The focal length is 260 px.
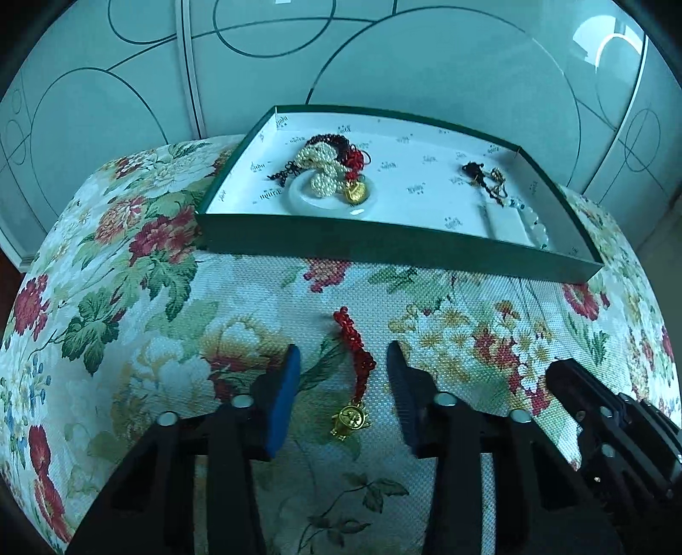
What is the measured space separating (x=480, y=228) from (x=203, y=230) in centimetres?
21.2

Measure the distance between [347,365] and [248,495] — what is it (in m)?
0.092

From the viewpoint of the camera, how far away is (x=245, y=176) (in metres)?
0.204

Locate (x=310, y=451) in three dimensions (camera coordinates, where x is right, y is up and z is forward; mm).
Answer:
(-15, -77, 104)

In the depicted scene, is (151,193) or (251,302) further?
(151,193)

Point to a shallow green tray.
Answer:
[384,248]

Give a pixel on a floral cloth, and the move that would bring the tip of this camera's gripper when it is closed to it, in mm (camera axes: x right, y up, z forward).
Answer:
(141, 308), offset (-134, 20, 5)

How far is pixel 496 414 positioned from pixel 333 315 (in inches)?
4.33

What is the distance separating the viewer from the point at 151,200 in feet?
0.634

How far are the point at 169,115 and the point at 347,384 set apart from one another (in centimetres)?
42.7

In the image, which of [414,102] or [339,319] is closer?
[339,319]

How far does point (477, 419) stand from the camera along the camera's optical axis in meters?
0.064

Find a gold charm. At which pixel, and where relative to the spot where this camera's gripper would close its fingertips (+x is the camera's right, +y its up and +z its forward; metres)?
(351, 421), offset (0.004, -0.027, -0.022)

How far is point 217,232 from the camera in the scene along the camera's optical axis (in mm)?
145

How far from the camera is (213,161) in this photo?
9.23 inches

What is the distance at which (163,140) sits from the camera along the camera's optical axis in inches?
11.68

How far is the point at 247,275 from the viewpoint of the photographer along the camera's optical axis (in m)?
0.156

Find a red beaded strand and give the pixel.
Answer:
(354, 350)

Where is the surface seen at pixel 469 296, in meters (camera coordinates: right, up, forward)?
(0.083, -0.007, 0.159)

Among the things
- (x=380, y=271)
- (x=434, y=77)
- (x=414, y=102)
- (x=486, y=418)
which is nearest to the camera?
(x=486, y=418)

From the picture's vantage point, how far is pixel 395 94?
0.883ft
